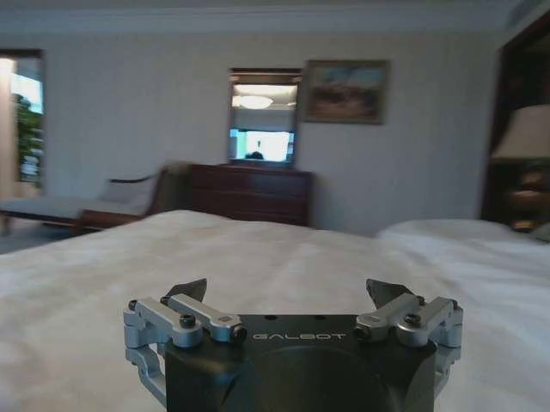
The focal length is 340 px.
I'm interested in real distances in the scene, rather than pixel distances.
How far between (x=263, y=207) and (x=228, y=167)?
486mm

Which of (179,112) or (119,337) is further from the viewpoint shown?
(179,112)

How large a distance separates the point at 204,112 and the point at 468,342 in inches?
136.22

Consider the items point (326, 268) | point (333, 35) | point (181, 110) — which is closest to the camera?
point (326, 268)

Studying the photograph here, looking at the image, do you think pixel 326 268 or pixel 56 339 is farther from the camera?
pixel 326 268

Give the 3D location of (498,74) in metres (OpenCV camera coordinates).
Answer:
(2.011, -1.199, 2.942)

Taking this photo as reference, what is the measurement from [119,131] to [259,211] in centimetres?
198.4

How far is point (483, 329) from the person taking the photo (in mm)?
559

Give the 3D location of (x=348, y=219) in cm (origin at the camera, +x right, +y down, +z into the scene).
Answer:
(77.6, 10.0, 338.7)

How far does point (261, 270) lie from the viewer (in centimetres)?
76.8

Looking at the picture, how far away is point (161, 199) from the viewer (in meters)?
3.064

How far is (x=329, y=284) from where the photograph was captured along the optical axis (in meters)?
0.699

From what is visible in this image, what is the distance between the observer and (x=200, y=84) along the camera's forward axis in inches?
140.23

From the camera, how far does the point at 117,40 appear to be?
3698 millimetres

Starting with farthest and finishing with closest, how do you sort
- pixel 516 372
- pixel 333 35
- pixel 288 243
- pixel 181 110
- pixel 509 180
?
1. pixel 181 110
2. pixel 333 35
3. pixel 509 180
4. pixel 288 243
5. pixel 516 372

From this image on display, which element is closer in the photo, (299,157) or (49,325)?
(49,325)

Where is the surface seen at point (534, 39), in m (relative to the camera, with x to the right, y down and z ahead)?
(2.048, -1.326, 2.603)

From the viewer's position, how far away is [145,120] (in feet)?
12.188

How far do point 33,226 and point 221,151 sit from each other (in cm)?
240.7

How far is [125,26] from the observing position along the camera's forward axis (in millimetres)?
3664

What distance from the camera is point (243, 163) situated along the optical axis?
137.82 inches

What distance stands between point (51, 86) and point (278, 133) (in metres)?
2.780

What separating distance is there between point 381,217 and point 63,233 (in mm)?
3357
